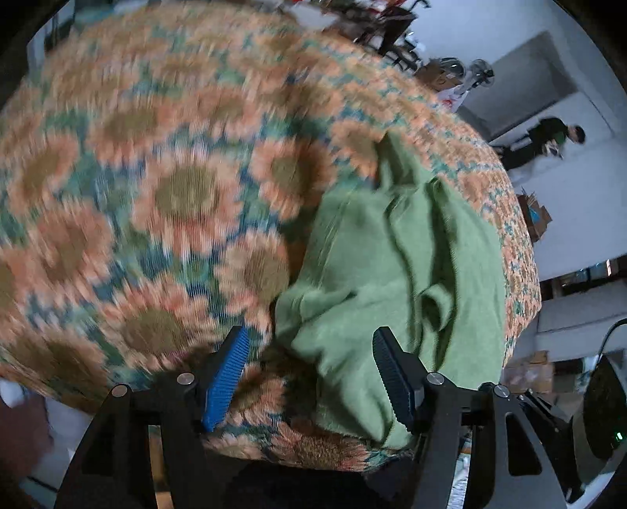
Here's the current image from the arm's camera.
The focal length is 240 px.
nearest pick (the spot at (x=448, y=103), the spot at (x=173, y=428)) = The spot at (x=173, y=428)
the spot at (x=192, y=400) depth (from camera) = 6.6 cm
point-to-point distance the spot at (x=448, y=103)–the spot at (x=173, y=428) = 323.1 cm
